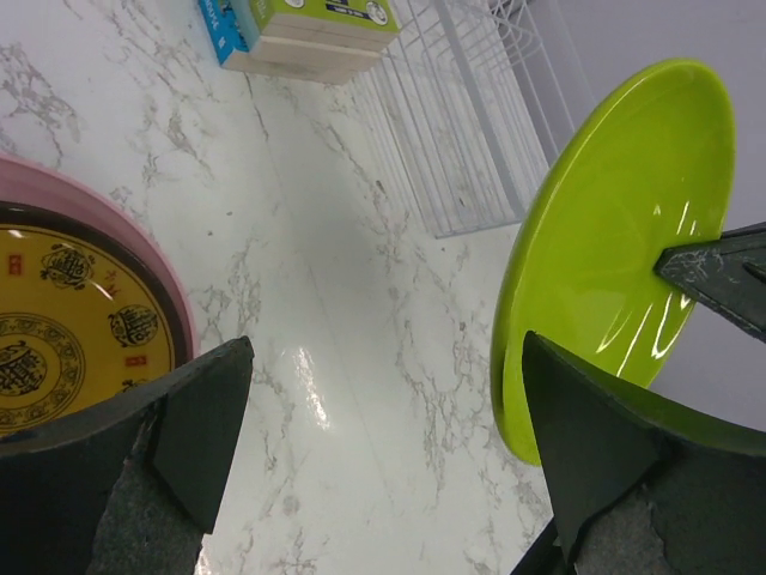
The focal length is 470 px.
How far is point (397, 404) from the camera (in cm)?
39.3
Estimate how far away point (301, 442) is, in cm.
32.3
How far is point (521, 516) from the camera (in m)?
0.47
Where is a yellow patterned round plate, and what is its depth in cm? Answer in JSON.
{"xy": [91, 330], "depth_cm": 24.1}
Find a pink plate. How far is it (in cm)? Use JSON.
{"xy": [30, 185], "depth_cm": 23.4}
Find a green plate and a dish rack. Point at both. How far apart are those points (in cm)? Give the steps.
Green plate: pixel (639, 185), depth ≈ 18.6 cm
Dish rack: pixel (453, 83), depth ≈ 60.5 cm
Offset across the image ≈ 22.6 cm
Depth offset = 60.5 - 18.6 = 41.9 cm
Distance = √(offset across the image² + depth offset²) = √(22.6² + 41.9²) = 47.6 cm
